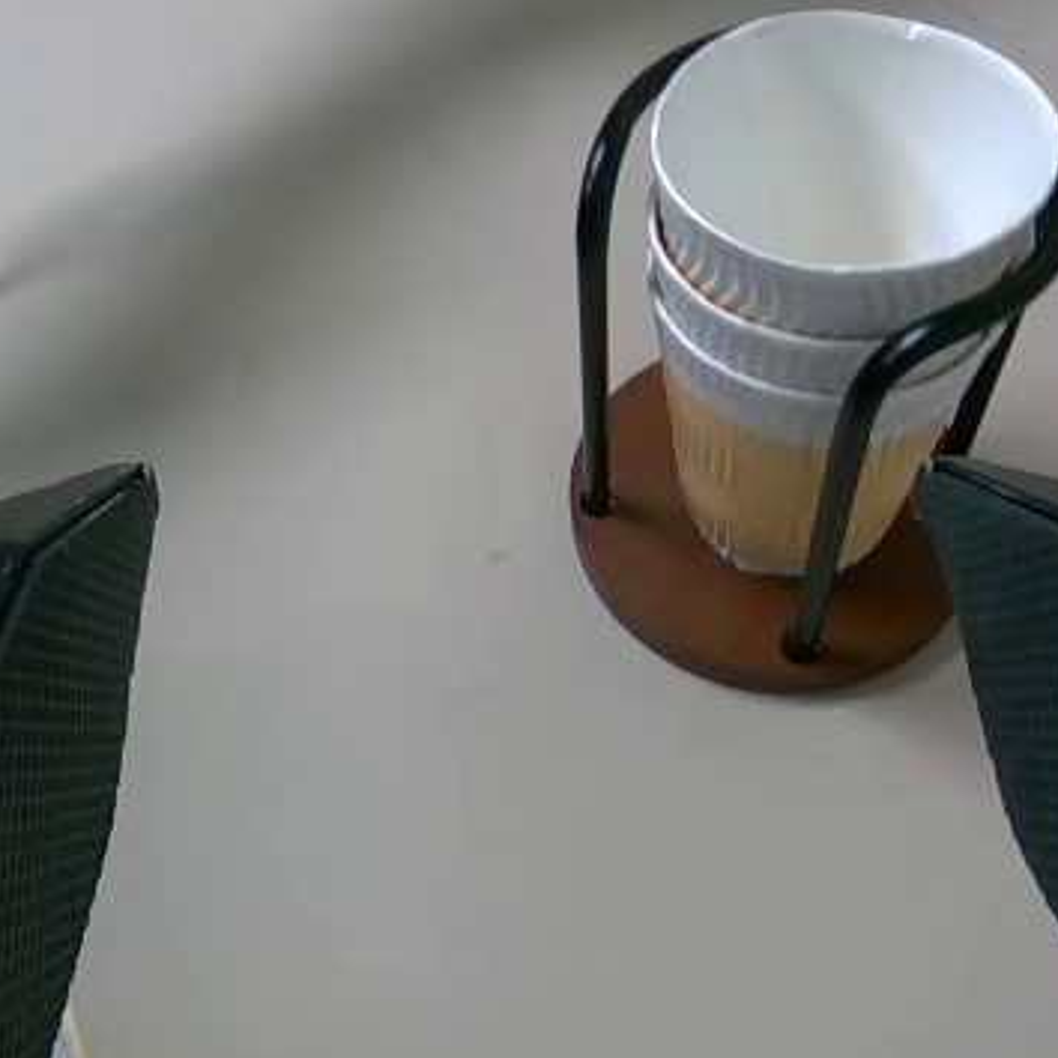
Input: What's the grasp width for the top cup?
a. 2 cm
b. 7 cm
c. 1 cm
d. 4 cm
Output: b
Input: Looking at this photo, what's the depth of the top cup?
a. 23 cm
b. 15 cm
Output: a
